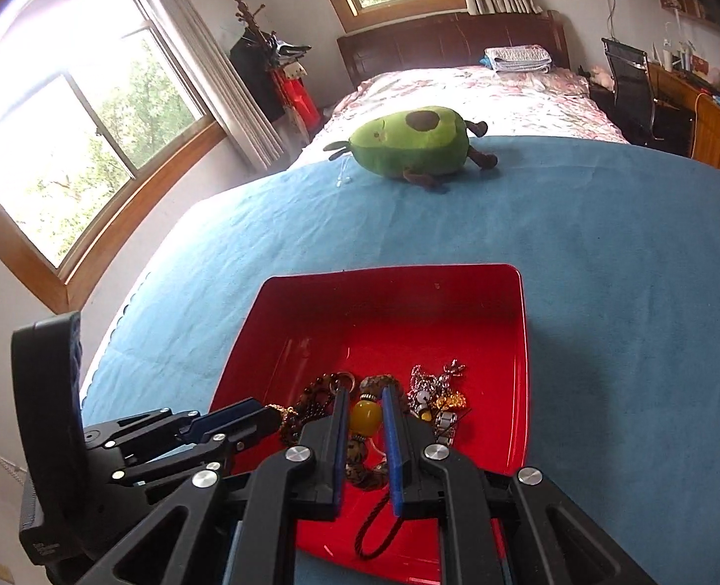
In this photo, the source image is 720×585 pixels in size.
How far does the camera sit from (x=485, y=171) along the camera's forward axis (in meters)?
0.41

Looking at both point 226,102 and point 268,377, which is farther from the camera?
point 226,102

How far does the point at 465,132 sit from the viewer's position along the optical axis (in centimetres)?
39.7

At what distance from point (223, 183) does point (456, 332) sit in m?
1.90

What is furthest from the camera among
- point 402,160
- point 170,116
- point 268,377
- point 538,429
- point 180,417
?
point 170,116

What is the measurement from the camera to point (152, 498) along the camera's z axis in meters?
0.09

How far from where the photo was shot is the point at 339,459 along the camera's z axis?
0.08 metres

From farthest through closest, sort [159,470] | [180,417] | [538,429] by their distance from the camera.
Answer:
[538,429], [180,417], [159,470]

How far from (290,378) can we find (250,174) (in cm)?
198.5

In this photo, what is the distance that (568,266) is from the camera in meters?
0.27

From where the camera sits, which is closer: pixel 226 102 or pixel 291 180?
pixel 291 180

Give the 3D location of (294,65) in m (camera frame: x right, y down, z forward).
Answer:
(-0.491, -1.733, 1.809)

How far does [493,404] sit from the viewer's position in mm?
221

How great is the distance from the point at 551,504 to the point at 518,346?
20.9 centimetres

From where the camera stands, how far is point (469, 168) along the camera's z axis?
1.401ft

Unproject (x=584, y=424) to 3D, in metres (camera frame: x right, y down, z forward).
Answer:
(0.178, 0.101, 0.177)

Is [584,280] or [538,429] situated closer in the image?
[538,429]

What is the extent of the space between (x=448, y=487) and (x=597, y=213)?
1.279 feet

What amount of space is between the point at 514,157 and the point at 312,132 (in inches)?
81.75

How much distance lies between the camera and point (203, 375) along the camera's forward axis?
0.36 meters

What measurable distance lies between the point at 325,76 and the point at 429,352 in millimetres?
2751

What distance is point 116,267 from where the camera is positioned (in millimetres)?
1144

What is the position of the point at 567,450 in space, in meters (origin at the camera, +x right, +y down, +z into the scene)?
(0.160, 0.118, 0.172)
